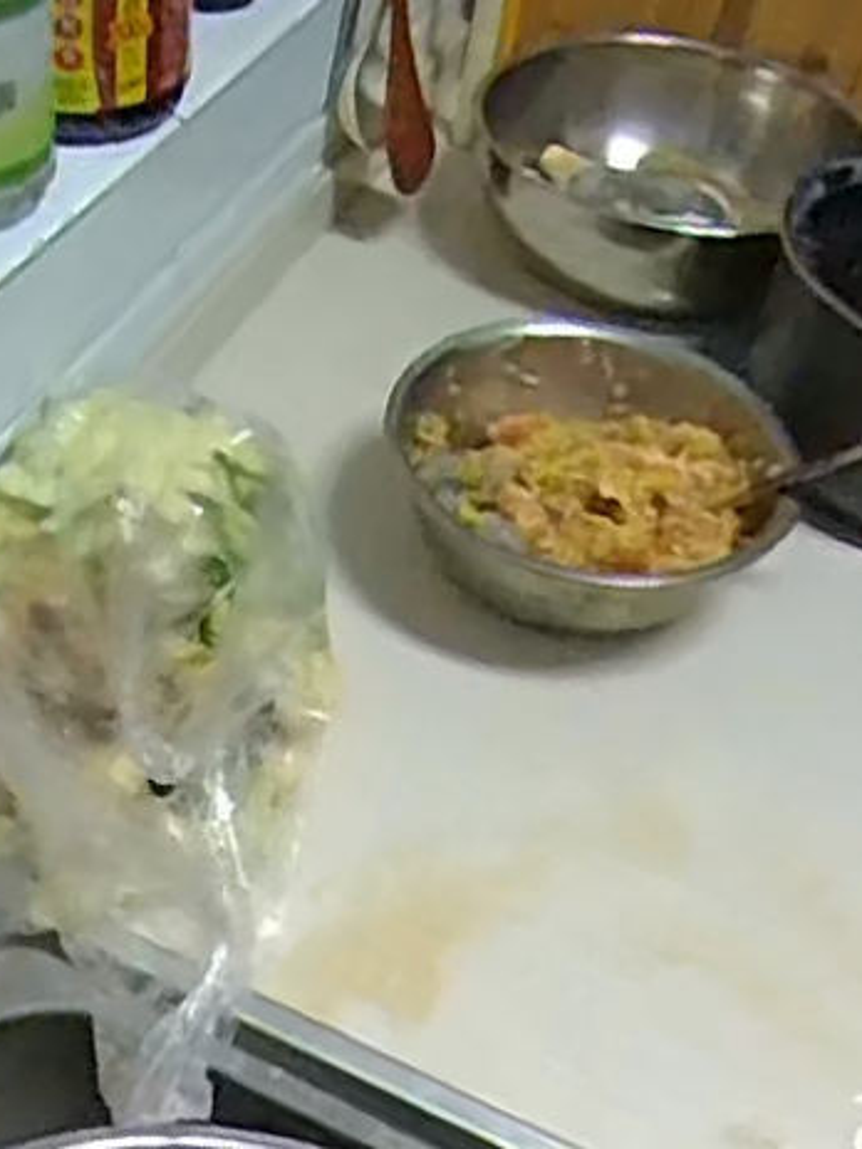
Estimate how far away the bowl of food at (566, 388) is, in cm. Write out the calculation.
Edge pixels: (393, 449), (796, 451)
Real size ~ 22.6 cm
Size in the image = sqrt((796 - 393)**2 + (451 - 449)**2) = 403 px
Focal length ~ 1460 px
Depth = focal length * real size / size in the image = 1460 * 22.6 / 403 = 81.9 cm
